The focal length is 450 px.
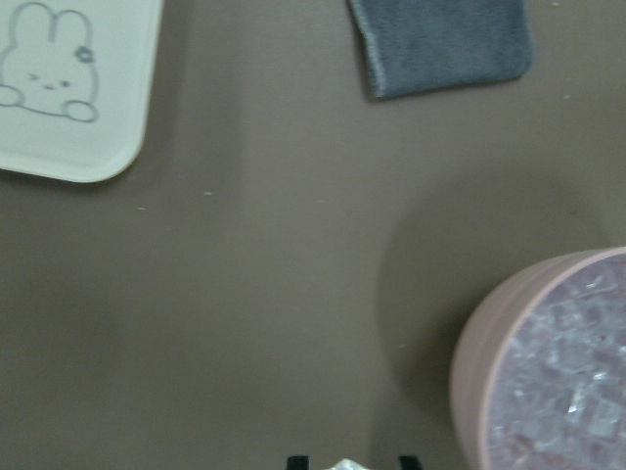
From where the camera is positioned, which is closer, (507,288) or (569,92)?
(507,288)

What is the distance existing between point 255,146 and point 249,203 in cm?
3.6

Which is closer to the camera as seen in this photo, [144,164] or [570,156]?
[144,164]

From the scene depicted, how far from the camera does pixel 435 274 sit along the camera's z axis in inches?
12.31

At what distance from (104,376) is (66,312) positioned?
45 millimetres

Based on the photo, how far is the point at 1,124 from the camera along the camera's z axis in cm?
25.8

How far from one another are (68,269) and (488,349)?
0.247m

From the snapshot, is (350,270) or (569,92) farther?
(569,92)

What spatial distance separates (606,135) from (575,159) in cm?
3.1

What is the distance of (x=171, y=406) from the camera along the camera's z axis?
0.934 feet

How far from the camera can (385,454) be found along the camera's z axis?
1.023 feet

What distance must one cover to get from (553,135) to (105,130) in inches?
11.82

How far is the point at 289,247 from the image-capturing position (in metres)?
0.293

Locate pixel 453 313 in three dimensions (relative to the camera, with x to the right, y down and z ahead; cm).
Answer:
(9.7, 5.6, 31.6)

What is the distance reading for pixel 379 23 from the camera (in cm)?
29.2

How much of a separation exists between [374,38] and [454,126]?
0.080 meters

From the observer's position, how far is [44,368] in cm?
27.0

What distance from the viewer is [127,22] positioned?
26.7 centimetres

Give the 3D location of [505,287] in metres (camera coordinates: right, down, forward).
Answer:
(0.121, 0.034, 0.286)

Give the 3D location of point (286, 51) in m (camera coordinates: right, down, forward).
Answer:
(-0.018, -0.115, 0.285)

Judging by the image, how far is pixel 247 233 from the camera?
28.8cm
